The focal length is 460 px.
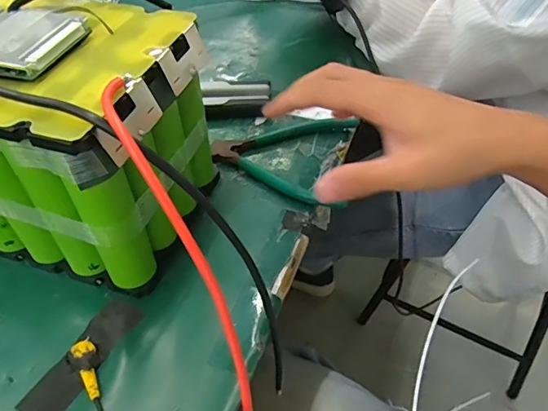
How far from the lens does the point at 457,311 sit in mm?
1013

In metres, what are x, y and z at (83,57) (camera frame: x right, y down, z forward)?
(-0.113, -0.088, 0.273)

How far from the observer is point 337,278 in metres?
1.22

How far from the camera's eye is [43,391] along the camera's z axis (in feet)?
0.93

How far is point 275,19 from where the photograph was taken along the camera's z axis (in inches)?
25.23

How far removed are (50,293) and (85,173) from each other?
135 mm

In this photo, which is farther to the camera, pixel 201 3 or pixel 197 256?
pixel 201 3

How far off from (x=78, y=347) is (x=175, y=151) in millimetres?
143

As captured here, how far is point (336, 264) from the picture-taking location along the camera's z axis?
47.87 inches

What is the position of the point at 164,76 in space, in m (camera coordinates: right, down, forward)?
(-0.066, -0.077, 0.276)

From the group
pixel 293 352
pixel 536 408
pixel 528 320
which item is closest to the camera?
pixel 293 352

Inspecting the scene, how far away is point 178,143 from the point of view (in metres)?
0.33

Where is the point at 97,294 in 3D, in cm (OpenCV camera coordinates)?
(-12.5, 6.3, 32.8)

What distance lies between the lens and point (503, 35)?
0.43 m

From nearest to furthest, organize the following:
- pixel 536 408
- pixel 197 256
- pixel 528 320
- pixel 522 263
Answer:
pixel 197 256 → pixel 522 263 → pixel 528 320 → pixel 536 408

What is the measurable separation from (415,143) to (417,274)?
1.02 meters

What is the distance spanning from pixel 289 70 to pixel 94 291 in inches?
13.06

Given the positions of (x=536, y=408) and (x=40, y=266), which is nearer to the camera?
(x=40, y=266)

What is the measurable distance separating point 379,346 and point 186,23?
105.7 cm

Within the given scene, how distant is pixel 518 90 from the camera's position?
1.637ft

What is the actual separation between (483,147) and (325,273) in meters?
0.98

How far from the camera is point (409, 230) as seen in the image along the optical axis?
0.72 metres

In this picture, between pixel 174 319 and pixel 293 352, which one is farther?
pixel 293 352
